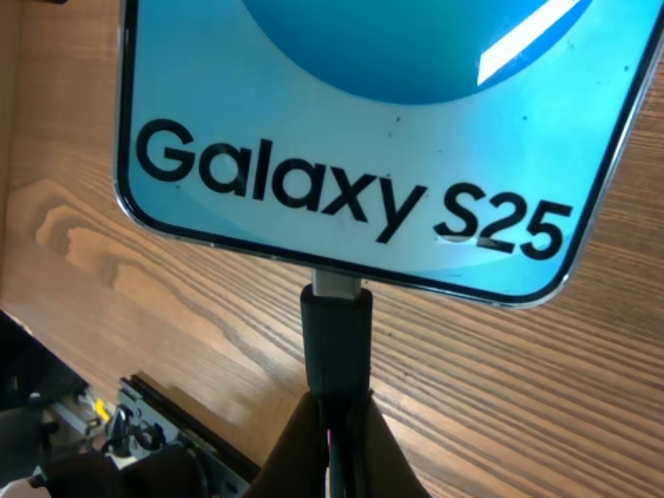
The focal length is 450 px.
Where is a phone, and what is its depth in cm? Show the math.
Pixel: (375, 139)
Edge pixels: (116, 153), (620, 153)
Apparent size = 620 - 116 = 504 px
True size ≈ 7.6 cm
Distance from the camera = focal length * true size / apparent size = 450 * 7.6 / 504 = 6.8 cm
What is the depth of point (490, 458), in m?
0.294
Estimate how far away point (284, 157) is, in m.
0.067
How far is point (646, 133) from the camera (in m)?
0.242
